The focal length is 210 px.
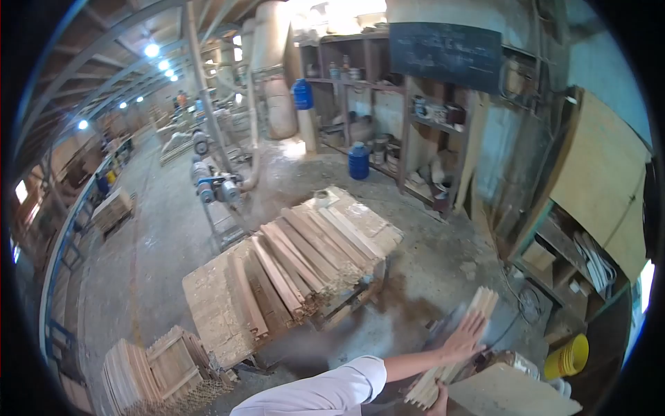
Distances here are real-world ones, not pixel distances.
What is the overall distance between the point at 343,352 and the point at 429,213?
4.864ft

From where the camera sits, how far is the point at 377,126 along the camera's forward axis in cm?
263.3

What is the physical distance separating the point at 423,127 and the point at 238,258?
77.23 inches

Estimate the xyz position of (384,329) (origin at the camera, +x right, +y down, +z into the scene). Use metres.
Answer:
(0.345, 0.831, 1.313)

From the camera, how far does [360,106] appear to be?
2.724 m

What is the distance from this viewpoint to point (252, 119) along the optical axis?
3222 mm

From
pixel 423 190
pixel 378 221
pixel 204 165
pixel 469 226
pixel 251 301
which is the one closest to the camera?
pixel 251 301

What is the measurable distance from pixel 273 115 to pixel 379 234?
3271mm

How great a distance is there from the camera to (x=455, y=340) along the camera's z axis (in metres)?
0.436

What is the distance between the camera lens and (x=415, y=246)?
178.3 cm

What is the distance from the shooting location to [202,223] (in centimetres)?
228.9

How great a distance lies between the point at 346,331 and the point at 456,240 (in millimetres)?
1288

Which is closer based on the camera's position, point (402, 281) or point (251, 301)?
point (251, 301)

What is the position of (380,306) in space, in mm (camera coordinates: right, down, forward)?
(333, 710, 1452)

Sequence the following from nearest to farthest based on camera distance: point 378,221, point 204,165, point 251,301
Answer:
point 251,301
point 378,221
point 204,165

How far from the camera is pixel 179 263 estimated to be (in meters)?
1.791

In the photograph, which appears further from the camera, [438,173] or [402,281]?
[438,173]

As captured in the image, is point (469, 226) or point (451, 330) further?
point (469, 226)

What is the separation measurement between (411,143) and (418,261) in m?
1.176

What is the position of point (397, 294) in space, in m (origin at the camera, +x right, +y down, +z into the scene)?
(0.481, 0.641, 1.518)

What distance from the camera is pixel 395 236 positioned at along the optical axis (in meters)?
1.033

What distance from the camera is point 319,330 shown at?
112.3 cm

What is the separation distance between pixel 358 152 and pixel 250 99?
8.515 feet
